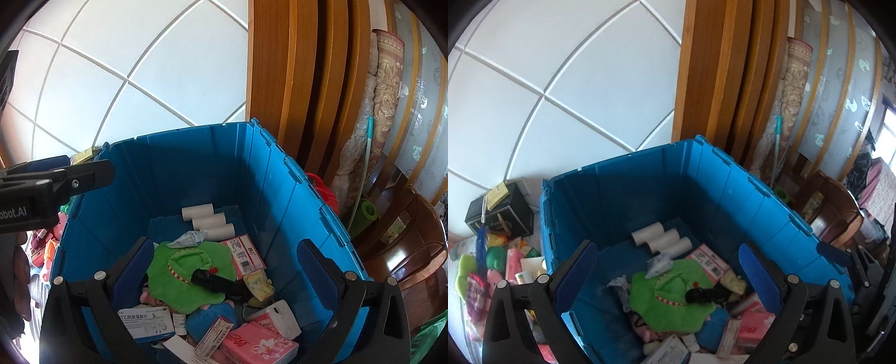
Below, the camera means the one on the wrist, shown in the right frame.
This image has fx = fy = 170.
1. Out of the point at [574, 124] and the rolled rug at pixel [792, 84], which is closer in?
point at [574, 124]
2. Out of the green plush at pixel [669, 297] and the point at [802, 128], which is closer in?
green plush at pixel [669, 297]
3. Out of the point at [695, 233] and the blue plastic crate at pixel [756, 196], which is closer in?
blue plastic crate at pixel [756, 196]
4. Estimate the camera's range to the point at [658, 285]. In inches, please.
13.5
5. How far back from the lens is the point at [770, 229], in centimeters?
30.6
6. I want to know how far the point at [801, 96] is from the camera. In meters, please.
0.673
